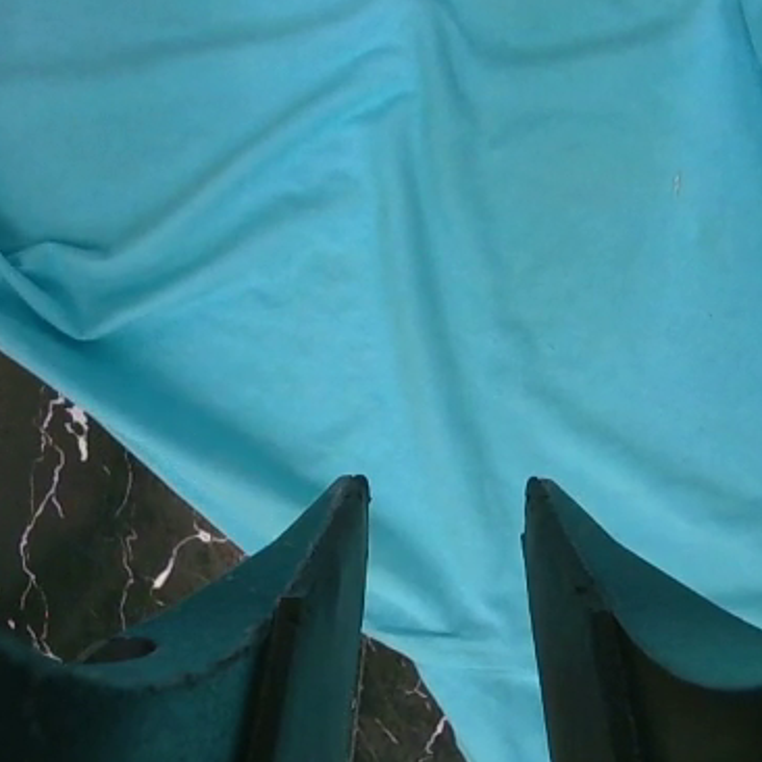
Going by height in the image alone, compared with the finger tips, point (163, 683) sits lower.
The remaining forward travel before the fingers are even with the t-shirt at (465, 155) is 188 millimeters.
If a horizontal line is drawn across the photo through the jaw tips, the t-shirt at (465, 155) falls above it.
